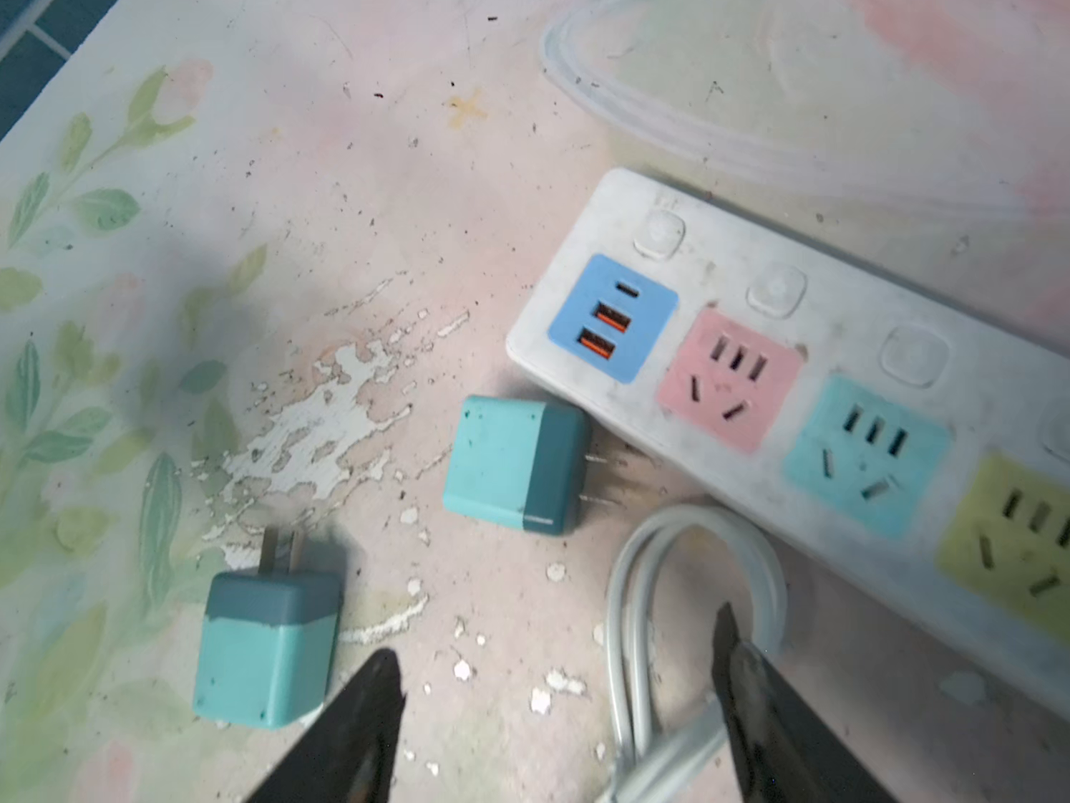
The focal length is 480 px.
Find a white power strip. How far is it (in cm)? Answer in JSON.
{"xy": [847, 329], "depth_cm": 14.9}
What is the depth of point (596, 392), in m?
0.163
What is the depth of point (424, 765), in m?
0.174
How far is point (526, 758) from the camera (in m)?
0.168
